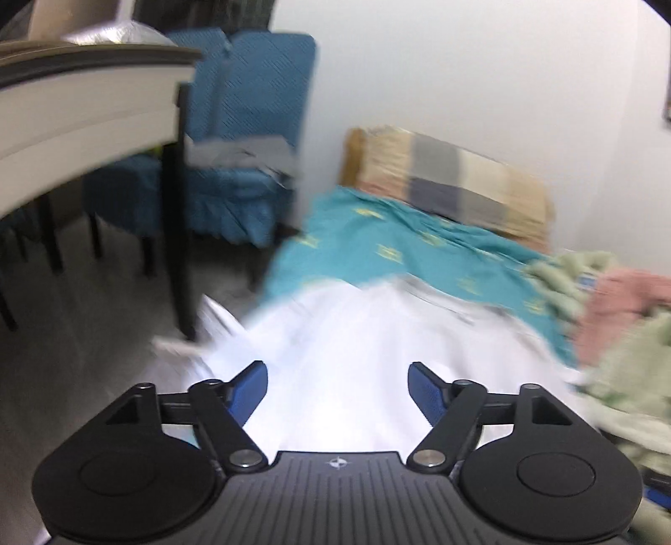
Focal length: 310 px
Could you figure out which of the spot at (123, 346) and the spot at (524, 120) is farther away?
The spot at (524, 120)
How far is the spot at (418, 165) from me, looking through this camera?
Approximately 36.1 inches
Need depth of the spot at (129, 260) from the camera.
Approximately 42.2 inches
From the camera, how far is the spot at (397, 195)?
Approximately 34.9 inches
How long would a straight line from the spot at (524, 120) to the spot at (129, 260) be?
Approximately 66.8 inches
